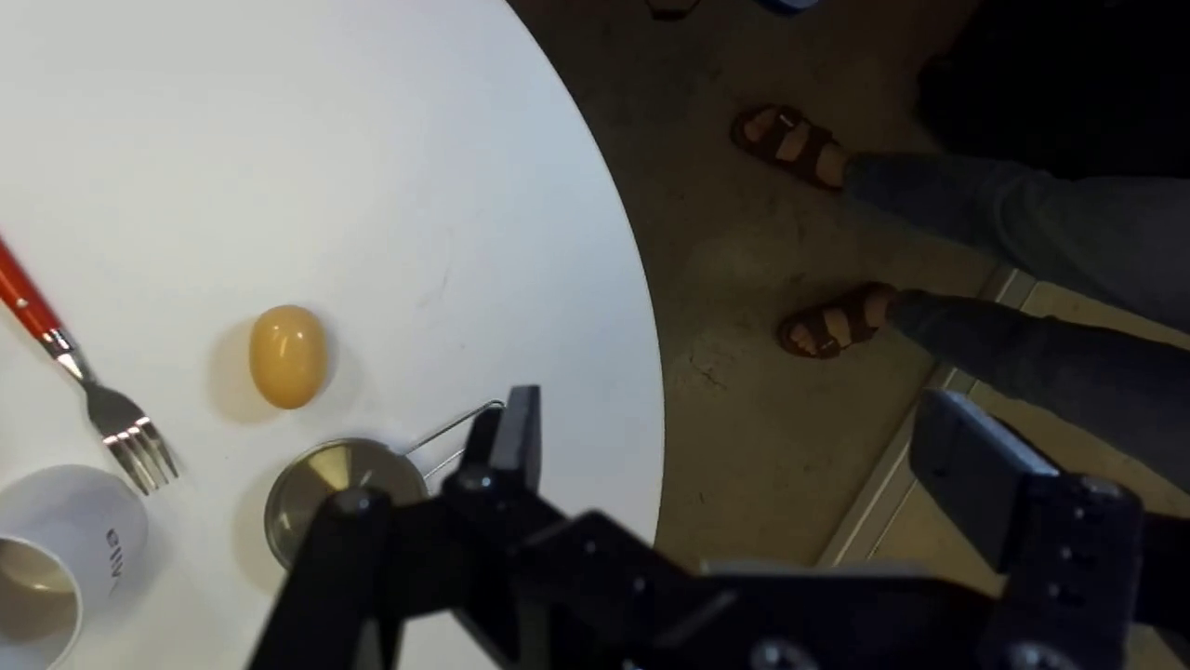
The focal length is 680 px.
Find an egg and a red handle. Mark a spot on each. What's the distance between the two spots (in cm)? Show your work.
Egg: at (286, 342), depth ≈ 38.5 cm
Red handle: at (34, 317), depth ≈ 38.2 cm
Gap across the image ≈ 14.0 cm
Depth gap = 38.5 - 38.2 = 0.3 cm
Straight-line distance = sqrt(gap across the image^2 + depth gap^2) = sqrt(14.0^2 + 0.3^2) = 14.0 cm
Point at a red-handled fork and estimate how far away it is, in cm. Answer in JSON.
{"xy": [125, 429], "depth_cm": 40.7}
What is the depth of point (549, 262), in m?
0.467
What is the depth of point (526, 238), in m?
0.460
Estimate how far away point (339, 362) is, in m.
0.438
